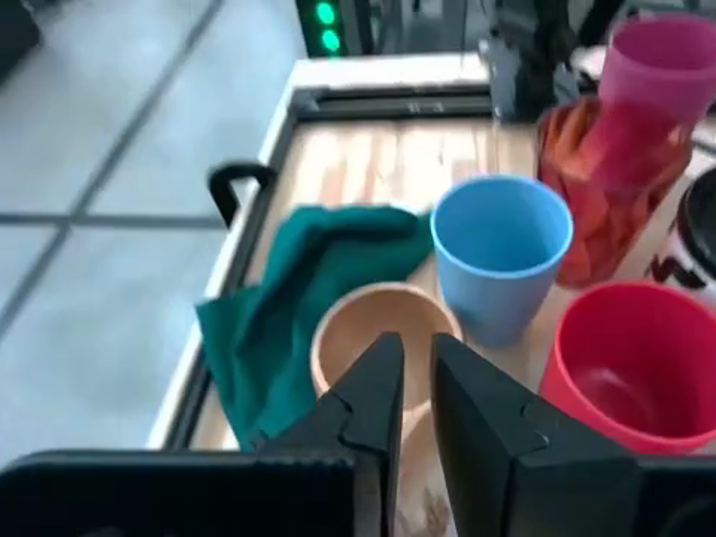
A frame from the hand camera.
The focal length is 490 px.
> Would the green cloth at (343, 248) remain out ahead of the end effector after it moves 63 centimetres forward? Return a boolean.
False
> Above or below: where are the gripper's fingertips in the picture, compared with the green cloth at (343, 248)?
Below.
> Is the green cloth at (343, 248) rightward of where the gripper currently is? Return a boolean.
False
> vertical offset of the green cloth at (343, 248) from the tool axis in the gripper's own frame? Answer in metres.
0.100 metres down.
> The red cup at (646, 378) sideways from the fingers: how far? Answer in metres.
0.149 metres to the right.
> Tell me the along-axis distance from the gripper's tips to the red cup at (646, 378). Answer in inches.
6.0 inches.
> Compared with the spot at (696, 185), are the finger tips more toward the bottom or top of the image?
Bottom.
